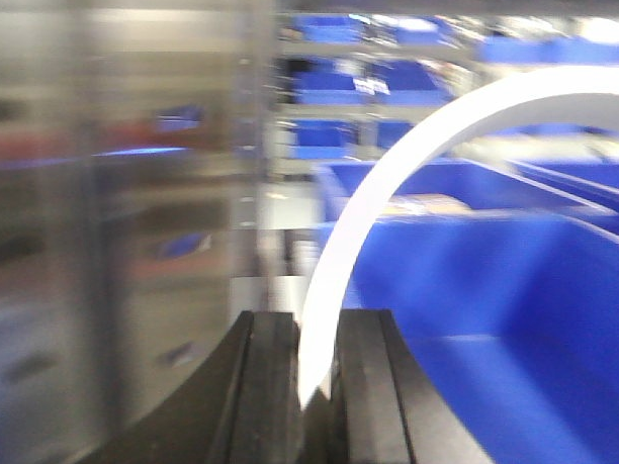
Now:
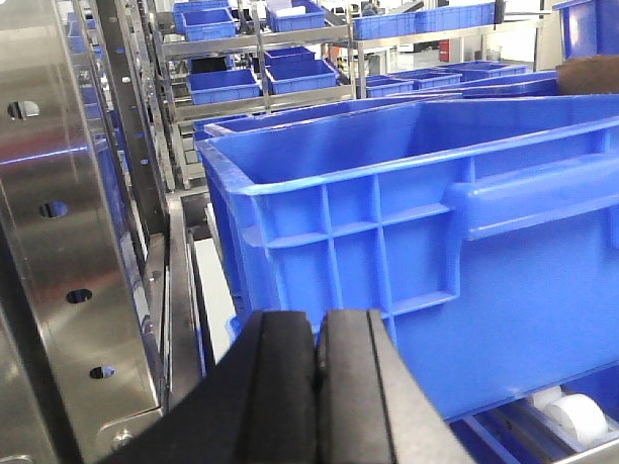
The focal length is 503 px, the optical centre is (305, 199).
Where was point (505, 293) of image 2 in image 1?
out of view
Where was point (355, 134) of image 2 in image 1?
[481, 239]
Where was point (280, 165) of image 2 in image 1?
[393, 258]
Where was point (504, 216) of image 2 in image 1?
out of view
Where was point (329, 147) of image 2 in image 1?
[449, 247]
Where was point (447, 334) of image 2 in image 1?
out of view
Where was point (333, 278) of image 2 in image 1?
out of view
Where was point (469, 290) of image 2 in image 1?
out of view
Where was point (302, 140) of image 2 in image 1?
[422, 235]
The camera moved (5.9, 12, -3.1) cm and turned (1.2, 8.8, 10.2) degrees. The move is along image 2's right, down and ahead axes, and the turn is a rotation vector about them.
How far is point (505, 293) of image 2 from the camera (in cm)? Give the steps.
Same point in image 1: out of view, so can't triangulate
Depth ≈ 30.0 cm
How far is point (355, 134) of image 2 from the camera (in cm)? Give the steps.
Same point in image 1: (481, 239)
Lens distortion: small
With the camera's turn undone = (481, 239) rotated by (-1.2, -8.8, -10.2) degrees = (404, 224)
Shift in y = 224 - 134 = 90 px
Pixels from centre = 224 - 199 = 25 px
Depth = (focal length * move down - pixels from centre * move ahead) / shift = (503 * 12 - 25 * (-3.1)) / 90 = (6036 - (-77.5)) / 90 = 6113.5 / 90 = 67.9 cm
